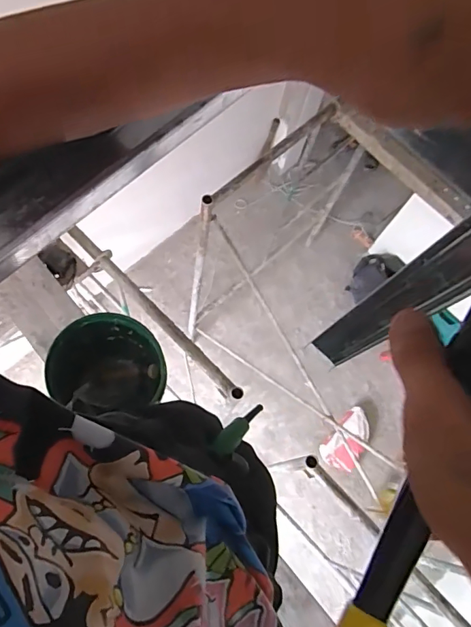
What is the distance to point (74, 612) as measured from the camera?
0.201 meters

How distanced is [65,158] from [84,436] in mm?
183

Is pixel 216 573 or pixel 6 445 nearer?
pixel 6 445

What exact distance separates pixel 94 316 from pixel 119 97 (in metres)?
0.974

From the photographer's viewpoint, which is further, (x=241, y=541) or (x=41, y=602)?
(x=241, y=541)

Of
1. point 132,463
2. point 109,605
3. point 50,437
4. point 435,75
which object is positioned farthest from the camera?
point 132,463

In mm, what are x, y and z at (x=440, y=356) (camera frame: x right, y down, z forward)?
(83, 20, 204)

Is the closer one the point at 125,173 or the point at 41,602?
the point at 41,602

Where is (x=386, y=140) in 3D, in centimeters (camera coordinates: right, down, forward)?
(53.6, -62.5, 192.5)

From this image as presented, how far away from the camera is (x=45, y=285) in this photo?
1445mm

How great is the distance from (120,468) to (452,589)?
255.6 cm

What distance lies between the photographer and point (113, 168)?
254mm

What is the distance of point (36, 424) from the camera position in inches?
11.62

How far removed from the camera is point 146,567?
0.941 feet

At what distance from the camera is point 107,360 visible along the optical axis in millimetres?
1329

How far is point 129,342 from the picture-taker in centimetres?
126.8

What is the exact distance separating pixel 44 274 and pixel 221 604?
1.319 meters

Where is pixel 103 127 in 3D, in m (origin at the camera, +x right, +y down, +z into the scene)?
(-0.067, -0.088, 0.227)

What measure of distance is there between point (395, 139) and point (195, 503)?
1.826m

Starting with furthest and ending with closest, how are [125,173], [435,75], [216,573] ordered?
[216,573], [125,173], [435,75]

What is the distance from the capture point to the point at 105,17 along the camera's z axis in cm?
19.7

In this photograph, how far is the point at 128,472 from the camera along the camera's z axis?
337 mm

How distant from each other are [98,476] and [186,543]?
0.281 feet
